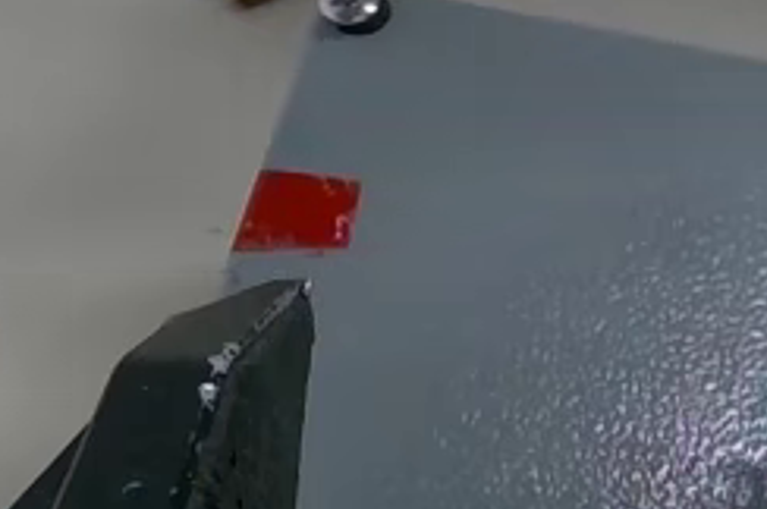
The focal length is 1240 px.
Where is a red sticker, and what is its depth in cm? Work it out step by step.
Location: (297, 208)
Edge pixels: (246, 210), (353, 210)
Apparent size = 353 − 246 = 107 px
Actual size ≈ 1.1 cm
Depth = focal length × actual size ÷ apparent size = 1240 × 1.1 ÷ 107 = 12.7 cm
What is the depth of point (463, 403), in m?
0.119
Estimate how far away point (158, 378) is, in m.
0.073
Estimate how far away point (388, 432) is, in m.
0.116
